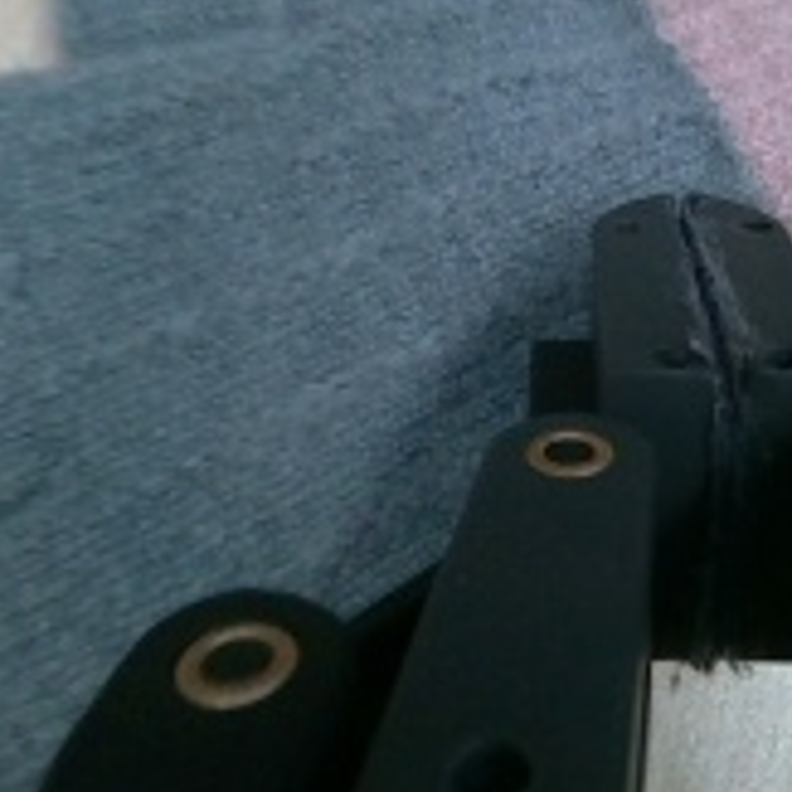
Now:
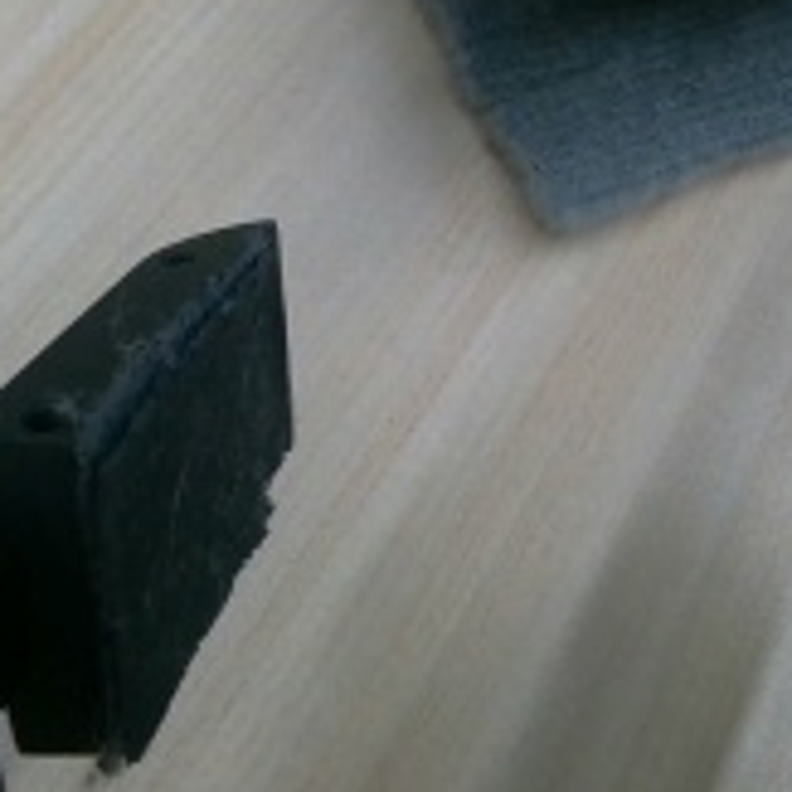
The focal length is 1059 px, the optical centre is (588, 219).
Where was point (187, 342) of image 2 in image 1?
on the gripper
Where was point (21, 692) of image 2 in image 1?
on the gripper
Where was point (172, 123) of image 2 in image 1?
out of view
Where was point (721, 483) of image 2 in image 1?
out of view
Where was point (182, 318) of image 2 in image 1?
on the gripper
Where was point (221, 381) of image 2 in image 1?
on the gripper
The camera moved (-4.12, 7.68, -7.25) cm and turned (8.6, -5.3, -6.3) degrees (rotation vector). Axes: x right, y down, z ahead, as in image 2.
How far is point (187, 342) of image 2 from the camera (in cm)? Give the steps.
In image 1: it moves with the camera, so can't triangulate
Depth ≈ 7.6 cm
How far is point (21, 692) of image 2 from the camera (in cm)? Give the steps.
In image 1: it moves with the camera, so can't triangulate
Depth ≈ 6.6 cm
